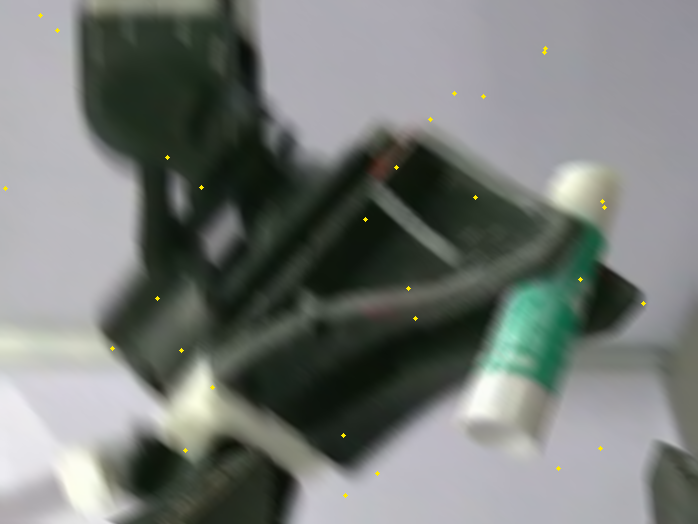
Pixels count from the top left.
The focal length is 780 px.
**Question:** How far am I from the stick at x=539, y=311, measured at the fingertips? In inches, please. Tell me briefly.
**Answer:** Close to 1.9 inches.

